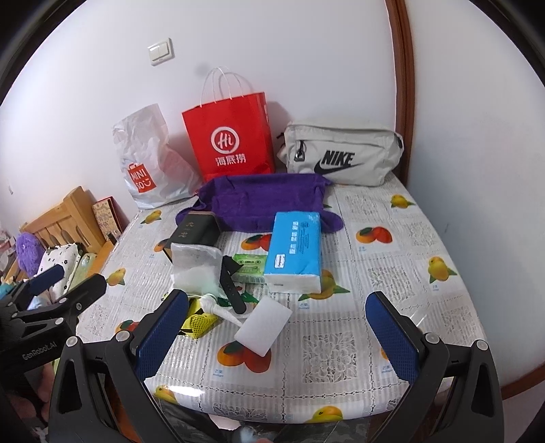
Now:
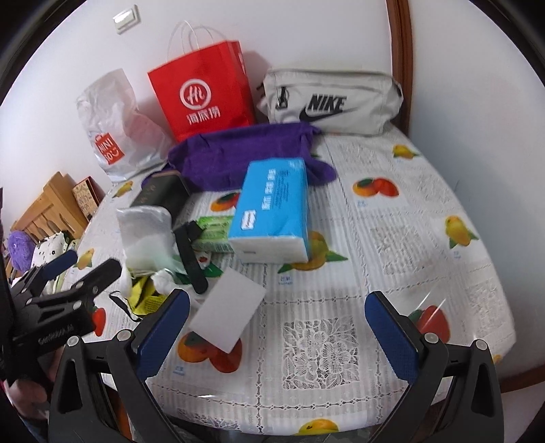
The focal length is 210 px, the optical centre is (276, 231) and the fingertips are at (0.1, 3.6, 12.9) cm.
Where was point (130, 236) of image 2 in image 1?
[181, 266]
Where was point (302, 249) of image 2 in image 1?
[318, 284]
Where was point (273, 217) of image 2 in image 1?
[297, 260]
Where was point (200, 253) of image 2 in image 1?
[237, 283]
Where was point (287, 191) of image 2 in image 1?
[308, 240]
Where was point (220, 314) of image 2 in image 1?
[257, 329]
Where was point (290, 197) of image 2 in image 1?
[309, 244]
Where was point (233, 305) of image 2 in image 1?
[268, 322]
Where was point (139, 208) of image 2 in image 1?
[196, 246]
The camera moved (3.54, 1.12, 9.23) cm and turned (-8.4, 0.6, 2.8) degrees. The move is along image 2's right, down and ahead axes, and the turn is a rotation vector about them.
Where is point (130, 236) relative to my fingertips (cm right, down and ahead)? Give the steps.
Same point in image 1: (181, 266)
Lens distortion: too large to triangulate
Depth by eye ~ 22.4 cm
Right of the camera ~ -19.0 cm
Down from the camera ~ 0.6 cm
Offset = (right, down, depth) - fingertips = (-19.0, 0.6, 22.4) - (0.1, 3.6, 12.9) = (-19.1, -3.0, 9.5) cm
Between the fingers? no
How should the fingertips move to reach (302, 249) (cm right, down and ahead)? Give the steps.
Same point in image 1: (318, 284)
Lens distortion: too large to triangulate
Depth by eye ~ 24.0 cm
Right of the camera = (x - centre x) * depth / focal length = (302 - 276) * 24.0 / 210 = 3.0 cm
Down from the camera = (y - centre y) * depth / focal length = (249 - 231) * 24.0 / 210 = 2.1 cm
Offset = (right, down, depth) - fingertips = (3.0, 2.1, 24.0) - (0.1, 3.6, 12.9) = (2.9, -1.5, 11.1) cm
Between the fingers? no
